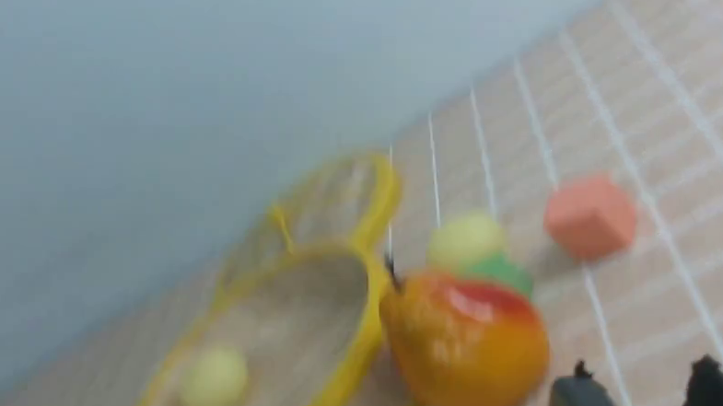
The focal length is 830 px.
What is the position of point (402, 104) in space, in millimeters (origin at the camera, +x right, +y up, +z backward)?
(33, 81, -696)

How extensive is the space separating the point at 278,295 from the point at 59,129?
10.77 inches

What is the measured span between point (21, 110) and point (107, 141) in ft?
0.235

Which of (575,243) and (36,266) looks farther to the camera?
(36,266)

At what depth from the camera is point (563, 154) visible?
535mm

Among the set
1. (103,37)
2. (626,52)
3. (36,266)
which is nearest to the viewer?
(626,52)

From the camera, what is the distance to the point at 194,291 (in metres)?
0.717

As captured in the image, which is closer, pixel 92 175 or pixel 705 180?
pixel 705 180

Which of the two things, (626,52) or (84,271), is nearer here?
(626,52)

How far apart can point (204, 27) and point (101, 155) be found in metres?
0.145

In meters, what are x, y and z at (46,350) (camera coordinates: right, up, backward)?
(-0.308, -0.144, -0.799)

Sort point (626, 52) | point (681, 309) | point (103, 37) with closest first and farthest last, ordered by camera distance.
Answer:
1. point (681, 309)
2. point (626, 52)
3. point (103, 37)

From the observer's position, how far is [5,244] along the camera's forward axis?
2.411 feet

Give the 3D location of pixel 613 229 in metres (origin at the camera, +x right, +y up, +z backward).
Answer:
(0.125, -0.014, -0.425)

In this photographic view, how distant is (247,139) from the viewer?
0.702 m

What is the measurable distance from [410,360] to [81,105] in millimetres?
420

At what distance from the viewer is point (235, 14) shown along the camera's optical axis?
64.8 centimetres

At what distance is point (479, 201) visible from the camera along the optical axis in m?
0.562

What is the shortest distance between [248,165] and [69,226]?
17.2 cm

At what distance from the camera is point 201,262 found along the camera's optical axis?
75.0cm

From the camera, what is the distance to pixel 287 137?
2.311 feet

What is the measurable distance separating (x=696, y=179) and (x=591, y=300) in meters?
0.083

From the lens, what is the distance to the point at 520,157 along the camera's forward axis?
22.31 inches
